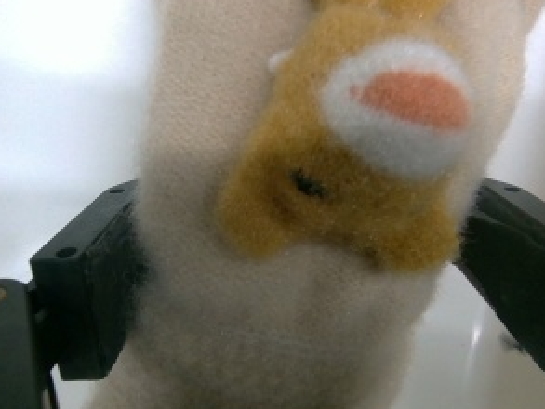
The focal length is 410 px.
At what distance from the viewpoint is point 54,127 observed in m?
0.110

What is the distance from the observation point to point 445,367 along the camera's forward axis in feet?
0.471

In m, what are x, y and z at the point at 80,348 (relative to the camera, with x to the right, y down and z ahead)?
(-0.034, 0.025, 0.071)

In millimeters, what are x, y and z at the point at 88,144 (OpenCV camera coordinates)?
(-50, -17, 112)

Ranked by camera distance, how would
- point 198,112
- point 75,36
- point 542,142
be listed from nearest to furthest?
point 198,112
point 75,36
point 542,142

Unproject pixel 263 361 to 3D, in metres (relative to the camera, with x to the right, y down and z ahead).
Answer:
(-0.002, 0.030, 0.075)

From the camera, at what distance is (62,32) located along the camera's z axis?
0.350ft

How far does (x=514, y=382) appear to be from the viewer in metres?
0.149

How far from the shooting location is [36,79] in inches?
4.23

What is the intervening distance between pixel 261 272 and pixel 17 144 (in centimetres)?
8.1

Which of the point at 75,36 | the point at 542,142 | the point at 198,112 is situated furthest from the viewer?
the point at 542,142

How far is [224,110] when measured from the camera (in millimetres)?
68

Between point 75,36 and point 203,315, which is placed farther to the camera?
point 75,36

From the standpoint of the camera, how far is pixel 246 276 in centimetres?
7.1

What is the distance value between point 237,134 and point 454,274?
0.344 feet

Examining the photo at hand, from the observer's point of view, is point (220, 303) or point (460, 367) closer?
point (220, 303)

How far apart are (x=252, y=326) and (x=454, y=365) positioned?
0.348 ft

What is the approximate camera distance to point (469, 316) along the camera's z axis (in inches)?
5.58

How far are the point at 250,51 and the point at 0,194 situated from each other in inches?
3.35

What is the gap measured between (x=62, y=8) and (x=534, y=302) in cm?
13.0

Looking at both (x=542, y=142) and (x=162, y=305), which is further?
(x=542, y=142)

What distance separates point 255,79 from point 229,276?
3.4cm

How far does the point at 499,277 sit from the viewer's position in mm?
87
